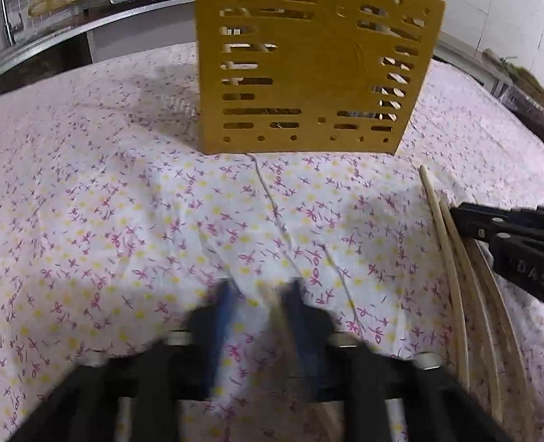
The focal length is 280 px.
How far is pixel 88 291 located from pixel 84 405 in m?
0.079

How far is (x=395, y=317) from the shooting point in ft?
0.402

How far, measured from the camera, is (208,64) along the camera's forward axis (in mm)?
132

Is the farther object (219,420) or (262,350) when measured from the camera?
(262,350)

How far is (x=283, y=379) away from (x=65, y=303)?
0.109m

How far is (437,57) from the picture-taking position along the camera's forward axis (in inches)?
31.19

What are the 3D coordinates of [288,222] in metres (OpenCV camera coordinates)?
(0.009, 0.001, 0.151)

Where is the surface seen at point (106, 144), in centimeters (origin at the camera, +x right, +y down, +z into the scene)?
(-12.4, -5.8, 17.6)

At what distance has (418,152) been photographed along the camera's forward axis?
0.695ft

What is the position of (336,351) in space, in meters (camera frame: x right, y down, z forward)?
(0.020, 0.040, 0.077)

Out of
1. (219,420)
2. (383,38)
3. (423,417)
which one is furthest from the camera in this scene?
(383,38)

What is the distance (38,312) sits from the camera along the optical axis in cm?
9.8

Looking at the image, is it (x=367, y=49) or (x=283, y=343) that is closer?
(x=283, y=343)

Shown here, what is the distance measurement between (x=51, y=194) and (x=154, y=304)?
0.113 m

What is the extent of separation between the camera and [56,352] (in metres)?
0.090

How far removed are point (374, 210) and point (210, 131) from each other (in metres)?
0.114

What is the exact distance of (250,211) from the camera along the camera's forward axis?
153 millimetres

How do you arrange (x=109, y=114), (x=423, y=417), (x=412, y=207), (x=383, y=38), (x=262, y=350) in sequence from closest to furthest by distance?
(x=423, y=417) < (x=262, y=350) < (x=383, y=38) < (x=412, y=207) < (x=109, y=114)

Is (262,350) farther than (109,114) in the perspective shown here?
No

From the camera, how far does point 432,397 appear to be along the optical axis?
5.2 cm

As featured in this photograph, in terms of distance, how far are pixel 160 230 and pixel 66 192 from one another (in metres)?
0.080

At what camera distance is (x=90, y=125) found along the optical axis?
0.190 meters

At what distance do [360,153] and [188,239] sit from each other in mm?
140
